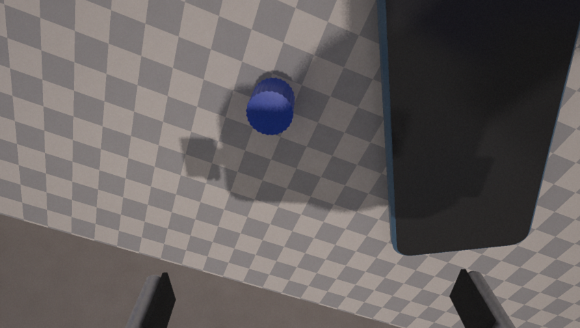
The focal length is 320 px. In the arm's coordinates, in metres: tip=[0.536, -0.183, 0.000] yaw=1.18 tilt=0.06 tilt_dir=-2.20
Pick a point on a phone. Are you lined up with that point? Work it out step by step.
Phone: at (470, 115)
Spot straight below the gripper: (311, 184)
Offset right in the picture ~ 0.066 m
Offset up in the picture ~ 0.045 m
Picture right, in the arm's axes = (cos(yaw), sin(yaw)) = (cos(1.18), sin(1.18)) = (0.381, 0.925)
Picture up, in the arm's axes = (-sin(yaw), cos(yaw)) = (-0.925, 0.381)
Move = offset right * picture right + offset up * picture up = 0.066 * (0.381, 0.925) + 0.045 * (-0.925, 0.381) = (-0.016, 0.078) m
Goal = tip + move = (0.536, -0.183) + (-0.016, 0.078) = (0.520, -0.105) m
Length of the move = sqrt((-0.016)**2 + 0.078**2) = 0.080 m
Lined up (within 0.02 m)? 0.080 >= 0.02, so no
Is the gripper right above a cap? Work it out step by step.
Cap: at (271, 106)
Spot straight below the gripper: (311, 184)
Offset right in the picture ~ -0.018 m
Offset up in the picture ~ 0.051 m
Picture right, in the arm's axes = (cos(yaw), sin(yaw)) = (cos(1.18), sin(1.18)) = (0.381, 0.925)
Picture up, in the arm's axes = (-sin(yaw), cos(yaw)) = (-0.925, 0.381)
Move = offset right * picture right + offset up * picture up = -0.018 * (0.381, 0.925) + 0.051 * (-0.925, 0.381) = (-0.054, 0.003) m
Goal = tip + move = (0.536, -0.183) + (-0.054, 0.003) = (0.482, -0.180) m
Length of the move = sqrt((-0.054)**2 + 0.003**2) = 0.054 m
Lined up (within 0.02 m)? 0.054 >= 0.02, so no
